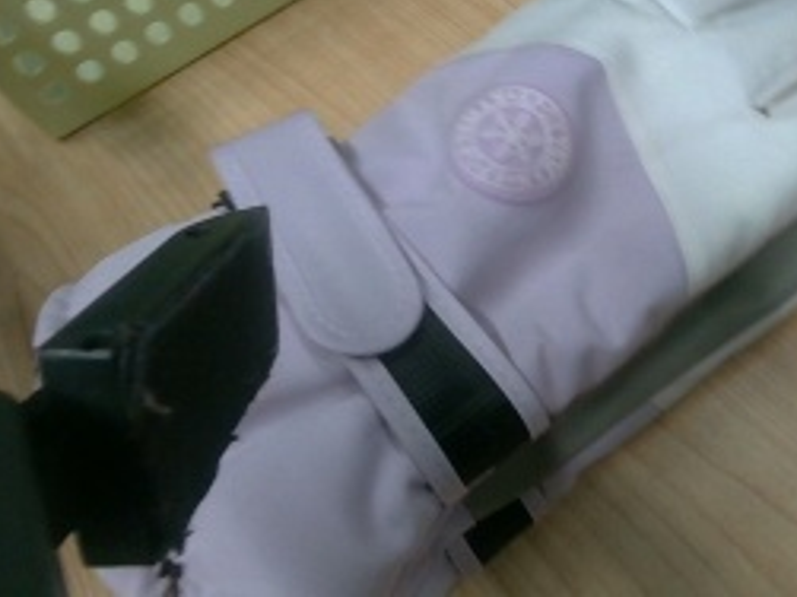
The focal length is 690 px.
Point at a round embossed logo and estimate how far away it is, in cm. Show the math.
Location: (512, 128)
Edges: (452, 144), (573, 144)
Size in the image = 573 - 452 = 121 px
True size ≈ 2.7 cm
Depth = focal length × true size / size in the image = 690 × 2.7 / 121 = 15.4 cm
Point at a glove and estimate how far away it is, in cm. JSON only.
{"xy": [592, 160], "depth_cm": 15.8}
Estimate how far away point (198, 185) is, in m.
0.259
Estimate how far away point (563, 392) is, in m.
0.144
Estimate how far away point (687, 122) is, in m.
0.163
